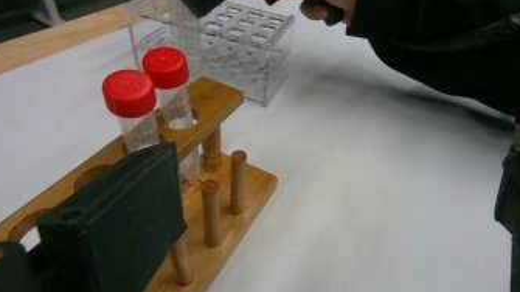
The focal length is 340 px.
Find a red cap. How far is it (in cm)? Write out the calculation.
Pixel: (128, 87)
Opposite edges: (129, 70), (129, 117)
Span in pixels = 117 − 70 = 47 px
Actual span ≈ 2.1 cm
Distance from the camera = focal length × actual span / span in pixels = 340 × 2.1 / 47 = 15.2 cm
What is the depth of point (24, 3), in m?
1.663
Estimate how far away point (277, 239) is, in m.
0.250
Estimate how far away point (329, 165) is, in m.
0.315
